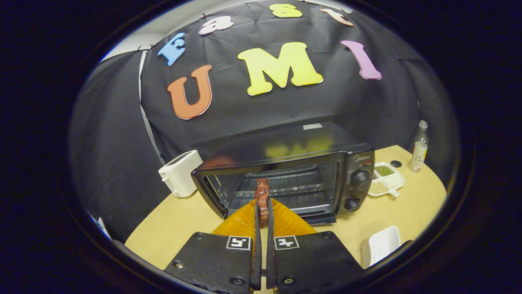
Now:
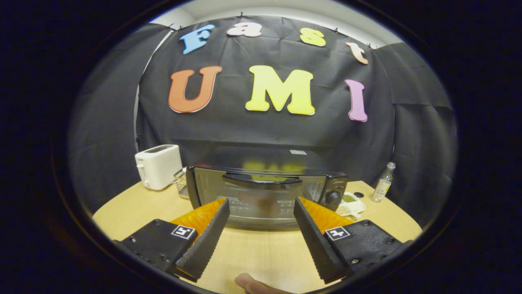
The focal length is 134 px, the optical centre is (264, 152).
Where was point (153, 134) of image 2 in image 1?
[173, 146]
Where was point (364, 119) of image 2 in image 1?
[379, 76]
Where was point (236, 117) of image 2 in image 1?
[243, 106]
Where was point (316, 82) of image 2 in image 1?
[312, 49]
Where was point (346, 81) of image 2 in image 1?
[342, 42]
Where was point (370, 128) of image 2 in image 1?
[389, 85]
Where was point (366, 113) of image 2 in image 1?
[378, 70]
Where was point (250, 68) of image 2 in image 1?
[238, 56]
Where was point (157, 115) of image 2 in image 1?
[170, 127]
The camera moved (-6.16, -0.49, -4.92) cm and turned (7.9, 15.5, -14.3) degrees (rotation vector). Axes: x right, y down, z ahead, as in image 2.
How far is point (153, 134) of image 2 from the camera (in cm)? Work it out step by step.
In image 1: (173, 146)
Lens distortion: too large to triangulate
Depth by eye ~ 58.8 cm
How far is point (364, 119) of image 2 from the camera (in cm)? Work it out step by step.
In image 1: (379, 76)
Lens distortion: too large to triangulate
Depth by eye ~ 61.4 cm
